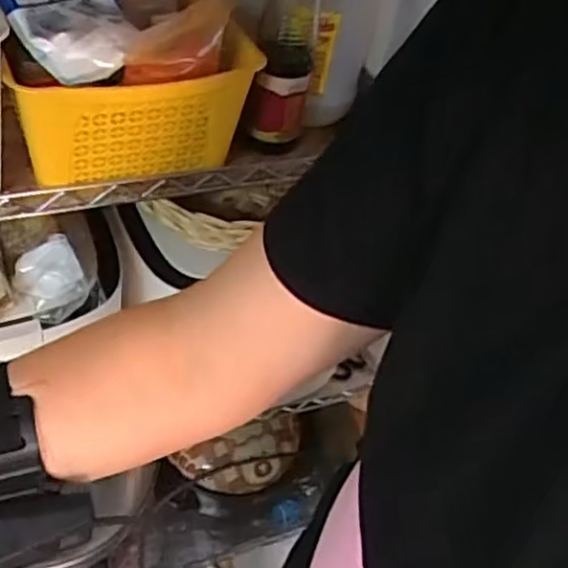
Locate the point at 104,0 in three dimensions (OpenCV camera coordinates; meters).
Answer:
(-0.135, -0.215, 0.509)

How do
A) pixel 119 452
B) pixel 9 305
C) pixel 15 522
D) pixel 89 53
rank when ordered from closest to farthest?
pixel 15 522 → pixel 119 452 → pixel 89 53 → pixel 9 305

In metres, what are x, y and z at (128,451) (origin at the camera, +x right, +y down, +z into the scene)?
(-0.091, 0.097, 0.408)

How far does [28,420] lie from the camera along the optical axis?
378 mm

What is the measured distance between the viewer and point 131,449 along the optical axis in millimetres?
408

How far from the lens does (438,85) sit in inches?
12.45

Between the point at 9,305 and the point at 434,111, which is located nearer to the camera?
the point at 434,111

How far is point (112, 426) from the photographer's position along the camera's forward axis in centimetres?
39.4

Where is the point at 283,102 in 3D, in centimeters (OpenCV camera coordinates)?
(-0.1, -14.8, 56.8)

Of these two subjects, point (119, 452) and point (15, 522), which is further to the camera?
point (119, 452)

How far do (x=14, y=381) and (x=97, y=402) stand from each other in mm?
50

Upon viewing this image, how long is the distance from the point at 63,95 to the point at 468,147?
0.264 m

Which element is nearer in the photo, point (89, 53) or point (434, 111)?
point (434, 111)

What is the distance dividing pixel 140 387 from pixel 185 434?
0.145 feet

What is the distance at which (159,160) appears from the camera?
53.4cm

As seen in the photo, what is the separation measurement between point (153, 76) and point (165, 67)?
0.011 m

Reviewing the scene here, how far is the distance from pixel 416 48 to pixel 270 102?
0.271 meters

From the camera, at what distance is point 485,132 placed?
0.329 metres

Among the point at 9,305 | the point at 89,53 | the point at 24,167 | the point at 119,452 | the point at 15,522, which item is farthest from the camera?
the point at 9,305

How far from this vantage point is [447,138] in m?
0.329

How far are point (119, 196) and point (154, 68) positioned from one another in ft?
0.345

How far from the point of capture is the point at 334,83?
605mm

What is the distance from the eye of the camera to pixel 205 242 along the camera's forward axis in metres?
0.651
